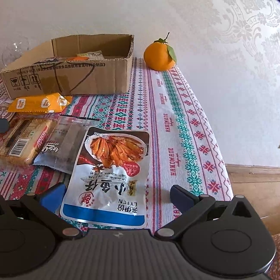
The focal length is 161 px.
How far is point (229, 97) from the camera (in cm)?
47.9
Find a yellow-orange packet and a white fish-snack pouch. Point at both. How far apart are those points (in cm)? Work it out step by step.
Yellow-orange packet: at (39, 103), depth ≈ 17.5 cm
White fish-snack pouch: at (108, 172), depth ≈ 15.3 cm
Gap in the image plane ≈ 11.8 cm
Depth gap = 17.5 - 15.3 = 2.2 cm
Total distance = √(gap in the image plane² + depth gap²) = √(11.8² + 2.2²) = 12.0 cm
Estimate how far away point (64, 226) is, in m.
0.059
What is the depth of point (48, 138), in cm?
18.1
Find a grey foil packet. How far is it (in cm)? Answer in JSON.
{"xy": [61, 147], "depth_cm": 16.5}
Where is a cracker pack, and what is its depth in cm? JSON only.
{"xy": [22, 140], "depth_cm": 16.6}
